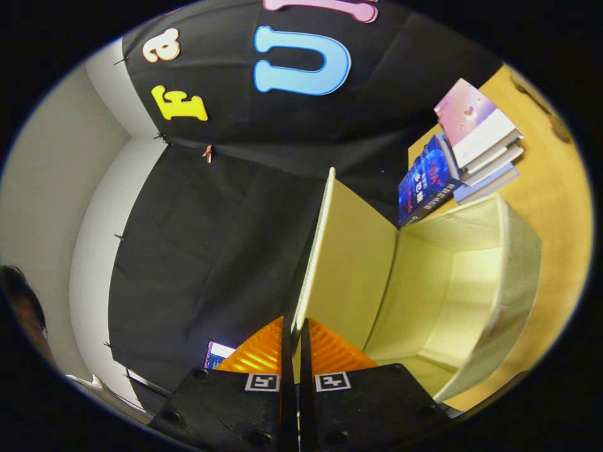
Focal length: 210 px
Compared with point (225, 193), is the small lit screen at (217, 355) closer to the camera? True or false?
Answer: True
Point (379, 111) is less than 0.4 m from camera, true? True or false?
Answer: False
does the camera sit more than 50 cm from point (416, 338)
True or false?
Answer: False
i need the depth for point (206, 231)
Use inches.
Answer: 38.4 in
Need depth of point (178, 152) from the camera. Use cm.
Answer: 112.6 cm
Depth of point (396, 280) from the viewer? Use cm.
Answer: 28.6 cm
